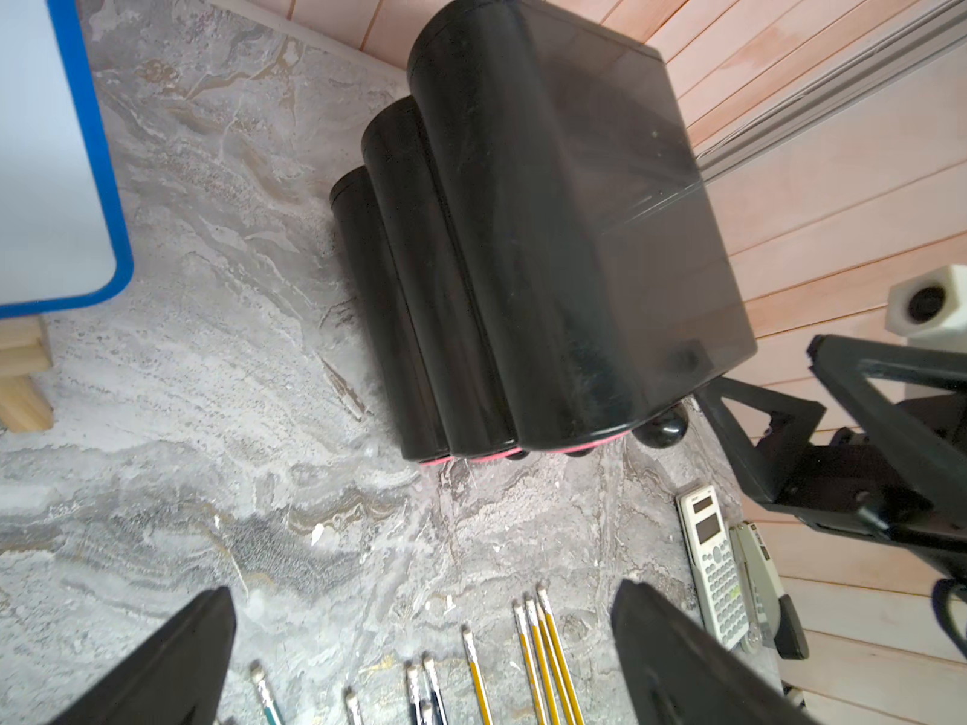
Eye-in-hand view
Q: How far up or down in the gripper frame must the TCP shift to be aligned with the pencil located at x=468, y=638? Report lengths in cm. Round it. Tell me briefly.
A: Looks like 22 cm down.
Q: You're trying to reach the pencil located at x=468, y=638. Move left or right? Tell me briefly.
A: Right!
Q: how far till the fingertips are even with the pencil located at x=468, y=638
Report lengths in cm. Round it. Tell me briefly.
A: Around 13 cm forward.
